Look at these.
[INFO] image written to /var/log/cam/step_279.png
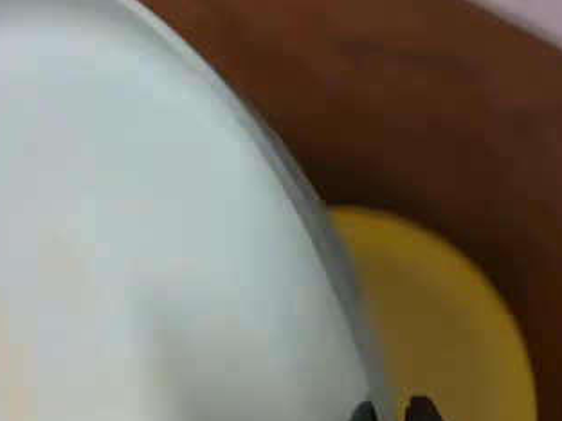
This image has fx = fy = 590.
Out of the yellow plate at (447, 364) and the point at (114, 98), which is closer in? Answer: point at (114, 98)
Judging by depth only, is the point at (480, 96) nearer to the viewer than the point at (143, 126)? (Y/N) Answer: N
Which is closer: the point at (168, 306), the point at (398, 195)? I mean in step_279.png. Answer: point at (168, 306)
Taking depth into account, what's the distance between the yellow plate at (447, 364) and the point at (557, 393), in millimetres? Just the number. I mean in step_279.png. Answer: 86
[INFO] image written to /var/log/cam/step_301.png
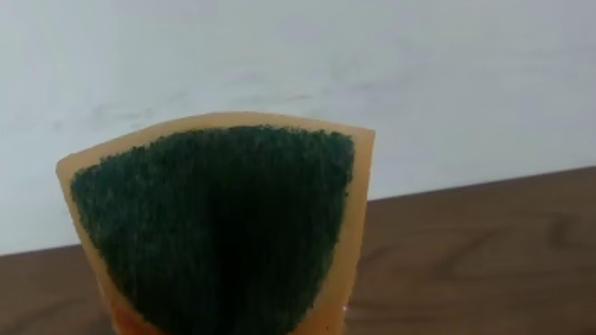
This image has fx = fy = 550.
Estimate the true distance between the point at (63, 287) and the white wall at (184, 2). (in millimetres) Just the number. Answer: 274
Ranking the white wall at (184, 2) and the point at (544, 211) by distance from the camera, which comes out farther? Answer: point at (544, 211)
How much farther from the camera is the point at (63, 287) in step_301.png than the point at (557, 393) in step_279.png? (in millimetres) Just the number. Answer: 164
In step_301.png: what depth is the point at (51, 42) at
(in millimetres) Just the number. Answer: 384
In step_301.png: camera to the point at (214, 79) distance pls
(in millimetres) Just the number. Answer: 447
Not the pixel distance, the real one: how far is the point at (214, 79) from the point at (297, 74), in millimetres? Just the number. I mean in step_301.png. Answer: 71
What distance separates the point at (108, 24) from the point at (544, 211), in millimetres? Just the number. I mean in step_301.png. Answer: 479
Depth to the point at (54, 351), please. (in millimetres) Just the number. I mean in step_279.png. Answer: 148
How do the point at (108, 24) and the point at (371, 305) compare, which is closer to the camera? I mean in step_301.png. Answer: point at (108, 24)
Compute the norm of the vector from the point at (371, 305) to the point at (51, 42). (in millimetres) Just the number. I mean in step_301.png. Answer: 344
